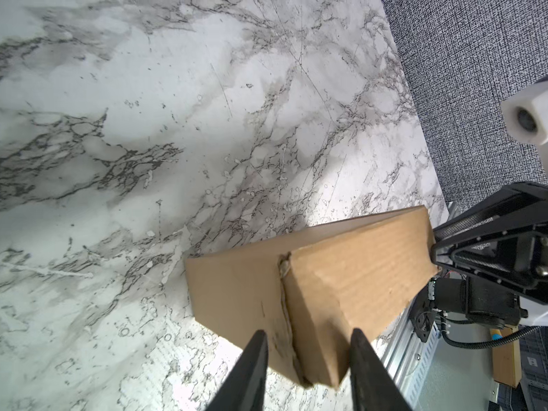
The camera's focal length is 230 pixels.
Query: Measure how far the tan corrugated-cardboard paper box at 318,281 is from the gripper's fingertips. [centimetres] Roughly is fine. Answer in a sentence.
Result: The separation between the fingertips and the tan corrugated-cardboard paper box at 318,281 measures 3 cm.
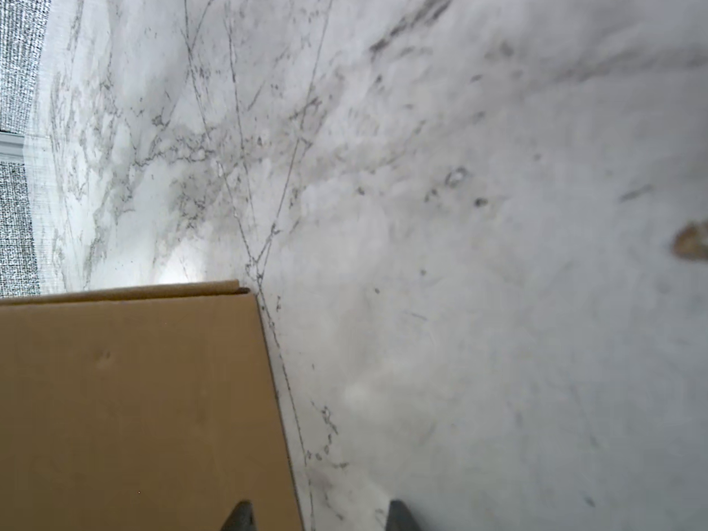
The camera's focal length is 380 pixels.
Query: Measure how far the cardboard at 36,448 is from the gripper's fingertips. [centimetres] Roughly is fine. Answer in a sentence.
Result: The separation between the fingertips and the cardboard at 36,448 measures 7 cm.
